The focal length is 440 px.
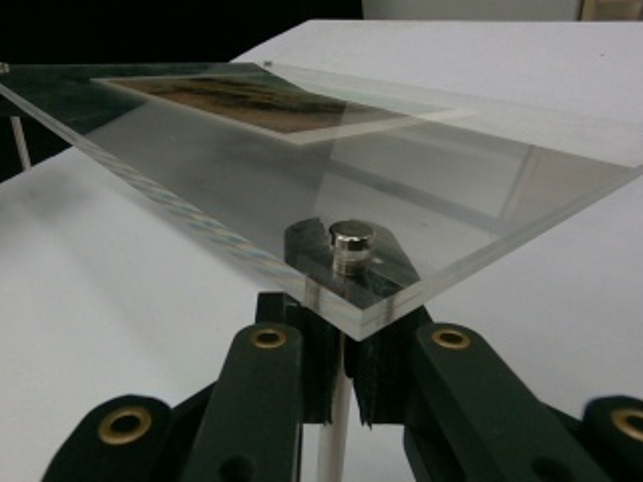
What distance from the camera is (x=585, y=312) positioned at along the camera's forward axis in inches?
6.26

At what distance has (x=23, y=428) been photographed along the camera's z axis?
16.2 centimetres

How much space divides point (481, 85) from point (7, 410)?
330 mm

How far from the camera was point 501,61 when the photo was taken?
33.4cm

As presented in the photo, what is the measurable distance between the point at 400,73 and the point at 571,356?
26.9 cm

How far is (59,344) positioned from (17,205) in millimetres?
175

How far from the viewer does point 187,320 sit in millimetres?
191

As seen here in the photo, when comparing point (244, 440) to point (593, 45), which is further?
point (593, 45)

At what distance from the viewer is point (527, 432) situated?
0.052 metres

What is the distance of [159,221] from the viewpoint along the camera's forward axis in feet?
0.843

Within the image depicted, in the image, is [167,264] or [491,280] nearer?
[491,280]

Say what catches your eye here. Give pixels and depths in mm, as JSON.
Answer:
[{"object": "stud", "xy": [350, 242], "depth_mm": 77}]

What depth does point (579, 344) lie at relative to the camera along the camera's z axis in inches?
5.92

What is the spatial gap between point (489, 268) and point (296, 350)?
13.5 centimetres

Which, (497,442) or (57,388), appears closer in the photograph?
(497,442)

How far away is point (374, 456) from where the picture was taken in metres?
0.134

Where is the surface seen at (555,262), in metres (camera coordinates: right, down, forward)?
(0.092, 0.008, 0.179)

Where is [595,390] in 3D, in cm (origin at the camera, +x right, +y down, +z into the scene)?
(8.3, 4.6, 13.8)
